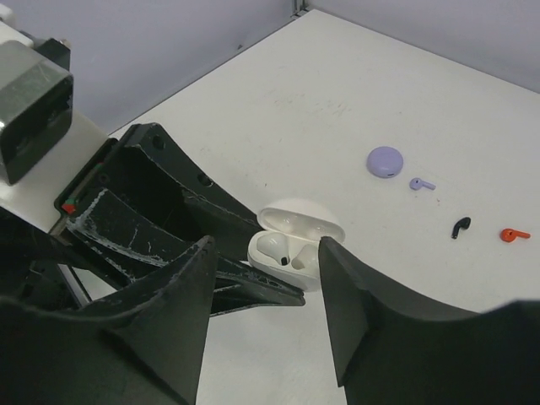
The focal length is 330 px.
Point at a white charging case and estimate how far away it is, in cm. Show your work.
Position in the image: (305, 228)
Edge pixels: (277, 277), (312, 202)
Size in the image = sqrt((312 - 277)^2 + (277 - 202)^2) = 83 px
Actual size: about 4.3 cm
Depth = focal length * actual size / size in the image = 330 * 4.3 / 83 = 17.1 cm
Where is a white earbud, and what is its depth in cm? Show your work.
Position in the image: (272, 245)
Edge pixels: (261, 236), (289, 253)
Size in the image = sqrt((289 - 261)^2 + (253 - 236)^2) = 33 px
Actual size: about 1.7 cm
Depth = focal length * actual size / size in the image = 330 * 1.7 / 33 = 17.0 cm
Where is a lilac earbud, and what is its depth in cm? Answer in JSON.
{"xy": [417, 183], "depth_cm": 44.5}
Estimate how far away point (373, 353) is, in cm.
7.3
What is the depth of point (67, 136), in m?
0.16
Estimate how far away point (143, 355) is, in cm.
6.3
